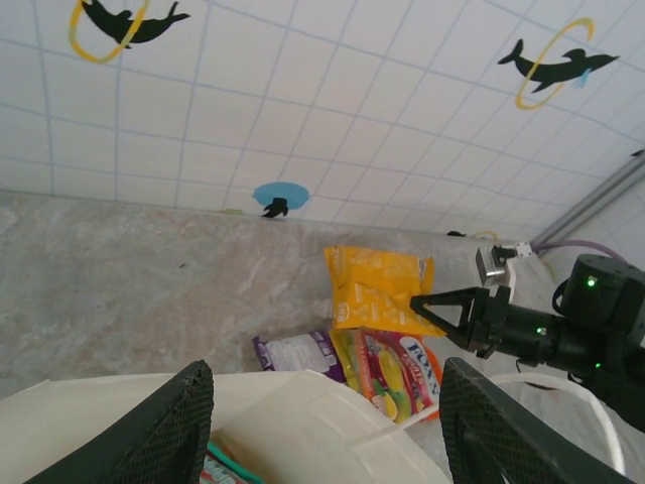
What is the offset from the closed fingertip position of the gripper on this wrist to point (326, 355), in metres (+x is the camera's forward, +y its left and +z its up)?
(0.374, -0.004, -0.099)

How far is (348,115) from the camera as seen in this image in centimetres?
52.4

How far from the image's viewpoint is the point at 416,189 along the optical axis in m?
0.675

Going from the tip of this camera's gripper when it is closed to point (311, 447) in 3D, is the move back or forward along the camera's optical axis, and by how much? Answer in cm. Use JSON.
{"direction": "forward", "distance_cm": 15.7}

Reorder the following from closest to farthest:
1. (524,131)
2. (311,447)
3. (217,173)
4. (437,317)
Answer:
1. (311,447)
2. (437,317)
3. (217,173)
4. (524,131)

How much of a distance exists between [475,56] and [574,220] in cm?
51.0

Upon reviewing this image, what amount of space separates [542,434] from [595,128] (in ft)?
2.465

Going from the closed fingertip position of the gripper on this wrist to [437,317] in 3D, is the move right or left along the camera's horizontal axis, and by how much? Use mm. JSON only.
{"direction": "right", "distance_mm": 134}

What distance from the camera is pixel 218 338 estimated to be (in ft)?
1.538

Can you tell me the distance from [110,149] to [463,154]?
1.673ft

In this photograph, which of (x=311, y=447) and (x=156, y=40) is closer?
(x=311, y=447)

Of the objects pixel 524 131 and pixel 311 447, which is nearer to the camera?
pixel 311 447

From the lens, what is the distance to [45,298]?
1.384 feet

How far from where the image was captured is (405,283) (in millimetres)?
495

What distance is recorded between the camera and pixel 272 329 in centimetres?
50.3

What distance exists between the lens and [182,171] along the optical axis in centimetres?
54.1

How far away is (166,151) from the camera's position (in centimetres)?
50.8

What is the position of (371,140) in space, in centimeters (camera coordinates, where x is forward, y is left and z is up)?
(56.7, -7.2, 14.8)

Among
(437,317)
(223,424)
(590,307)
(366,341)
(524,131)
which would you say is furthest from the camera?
(524,131)

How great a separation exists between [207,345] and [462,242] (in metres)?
0.533

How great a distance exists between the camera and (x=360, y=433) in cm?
22.1

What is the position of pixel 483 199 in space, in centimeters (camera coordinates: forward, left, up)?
(73.7, -30.3, 8.4)

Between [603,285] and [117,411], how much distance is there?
409mm

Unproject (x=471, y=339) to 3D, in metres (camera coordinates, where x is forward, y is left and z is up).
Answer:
(0.424, -0.162, -0.103)

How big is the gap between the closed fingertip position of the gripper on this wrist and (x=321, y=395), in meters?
0.135

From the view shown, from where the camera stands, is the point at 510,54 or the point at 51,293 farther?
the point at 510,54

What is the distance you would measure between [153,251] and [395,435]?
0.404 metres
